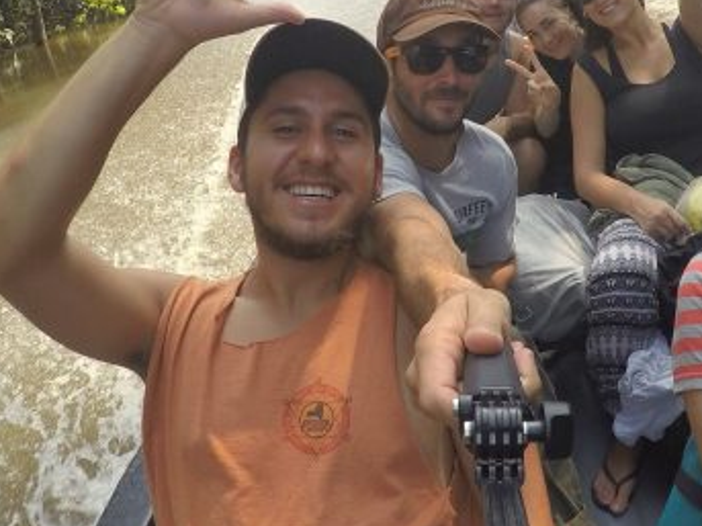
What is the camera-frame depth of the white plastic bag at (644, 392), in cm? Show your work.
Edges: (654, 337), (654, 441)
Physical size across the line of sight ≈ 23.0 cm
Size in the image = 441 − 337 = 104 px
Focal length ≈ 950 px
Distance = focal length × physical size / size in the image = 950 × 23.0 / 104 = 210.1 cm
